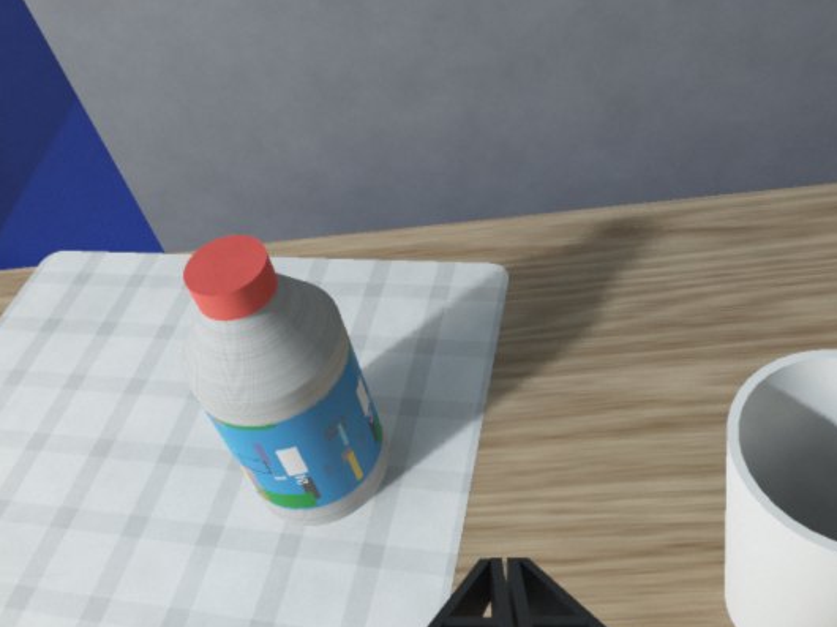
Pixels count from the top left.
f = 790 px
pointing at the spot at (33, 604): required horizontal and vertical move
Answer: 186mm left; 135mm down
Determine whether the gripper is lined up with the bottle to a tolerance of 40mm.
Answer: nope
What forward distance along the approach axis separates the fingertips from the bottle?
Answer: 155mm
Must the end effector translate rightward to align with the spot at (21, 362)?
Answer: nope
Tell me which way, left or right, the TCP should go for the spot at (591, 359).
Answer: right
